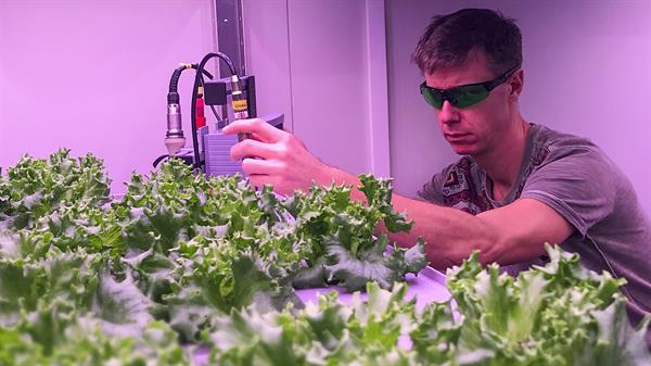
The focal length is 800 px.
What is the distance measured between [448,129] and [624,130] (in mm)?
1778

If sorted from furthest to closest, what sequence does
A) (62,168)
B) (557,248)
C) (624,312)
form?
(62,168) → (557,248) → (624,312)

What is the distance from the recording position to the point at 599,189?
83.0 inches

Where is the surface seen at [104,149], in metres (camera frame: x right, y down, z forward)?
(-1.02, -0.16, 3.68)

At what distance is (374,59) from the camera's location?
3.81m

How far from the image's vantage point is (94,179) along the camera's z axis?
1883 mm

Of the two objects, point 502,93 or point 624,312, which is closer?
point 624,312

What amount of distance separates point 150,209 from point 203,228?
0.30 feet

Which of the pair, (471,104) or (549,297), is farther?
(471,104)

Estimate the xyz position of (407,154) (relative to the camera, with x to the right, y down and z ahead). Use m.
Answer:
(0.40, -0.14, 3.93)

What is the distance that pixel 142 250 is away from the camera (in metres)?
1.21

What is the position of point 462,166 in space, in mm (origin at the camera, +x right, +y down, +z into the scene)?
(470, -56, 2725)

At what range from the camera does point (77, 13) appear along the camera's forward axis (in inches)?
143

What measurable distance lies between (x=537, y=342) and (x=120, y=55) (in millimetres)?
3271

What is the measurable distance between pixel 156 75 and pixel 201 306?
290cm

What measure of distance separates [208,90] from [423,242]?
4.73ft

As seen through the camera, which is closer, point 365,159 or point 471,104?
point 471,104

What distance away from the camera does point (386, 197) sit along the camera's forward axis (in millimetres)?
1388

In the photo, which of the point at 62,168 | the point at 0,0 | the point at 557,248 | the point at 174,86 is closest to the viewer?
the point at 557,248

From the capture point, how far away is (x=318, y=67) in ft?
12.6

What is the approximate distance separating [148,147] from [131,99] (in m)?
0.23

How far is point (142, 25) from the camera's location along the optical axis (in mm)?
3686

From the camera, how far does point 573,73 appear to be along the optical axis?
151 inches
